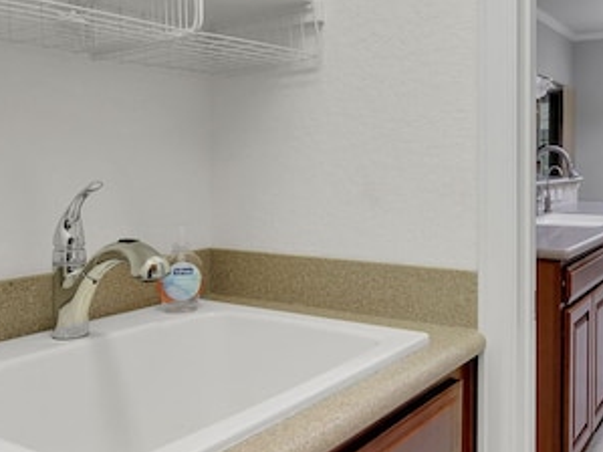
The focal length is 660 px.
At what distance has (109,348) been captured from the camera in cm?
120

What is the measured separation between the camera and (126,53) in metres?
1.28

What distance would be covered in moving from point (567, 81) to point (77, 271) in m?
6.42

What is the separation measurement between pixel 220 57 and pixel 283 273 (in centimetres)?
46

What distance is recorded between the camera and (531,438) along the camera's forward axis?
125cm

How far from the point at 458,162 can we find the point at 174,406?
66cm

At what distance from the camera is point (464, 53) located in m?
1.15

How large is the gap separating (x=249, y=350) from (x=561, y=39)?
6117 millimetres

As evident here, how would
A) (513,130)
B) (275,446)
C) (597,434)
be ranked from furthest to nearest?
(597,434), (513,130), (275,446)

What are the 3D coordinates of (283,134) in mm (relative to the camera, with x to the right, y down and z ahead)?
(-34, -198, 1423)

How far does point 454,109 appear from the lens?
46.2 inches

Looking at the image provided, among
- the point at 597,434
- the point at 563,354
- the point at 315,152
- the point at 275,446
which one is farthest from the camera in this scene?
the point at 597,434

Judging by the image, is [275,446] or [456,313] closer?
[275,446]

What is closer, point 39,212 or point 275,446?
point 275,446

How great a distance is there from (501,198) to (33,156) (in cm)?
82

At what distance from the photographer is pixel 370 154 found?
129 centimetres

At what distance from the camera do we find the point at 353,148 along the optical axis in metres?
1.31

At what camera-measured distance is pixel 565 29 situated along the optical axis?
627cm

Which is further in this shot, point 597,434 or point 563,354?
point 597,434

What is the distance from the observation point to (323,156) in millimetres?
1360

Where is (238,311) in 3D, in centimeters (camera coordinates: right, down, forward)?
(-11, 16, 133)

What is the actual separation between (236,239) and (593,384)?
1.56 metres

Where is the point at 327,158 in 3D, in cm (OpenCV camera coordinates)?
(6, -14, 135)
